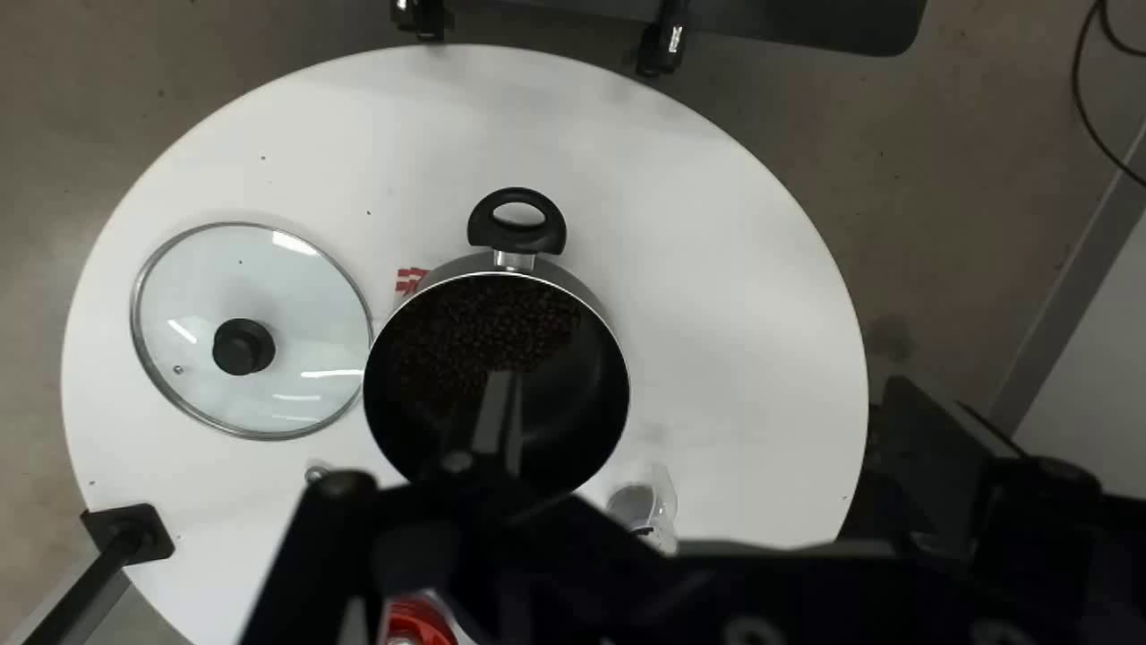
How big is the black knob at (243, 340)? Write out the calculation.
Actual size ≈ 5.5 cm
Opposite edges: (243, 319), (243, 374)
Apparent size = 374 − 319 = 55 px
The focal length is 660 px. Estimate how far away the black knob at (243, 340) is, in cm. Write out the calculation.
Depth = focal length × actual size / apparent size = 660 × 5.5 / 55 = 66.0 cm
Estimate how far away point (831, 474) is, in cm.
77.6
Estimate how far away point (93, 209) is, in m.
1.388
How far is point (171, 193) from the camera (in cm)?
63.2
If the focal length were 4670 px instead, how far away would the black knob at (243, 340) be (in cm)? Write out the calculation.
Depth = focal length × actual size / apparent size = 4670 × 5.5 / 55 = 467.0 cm
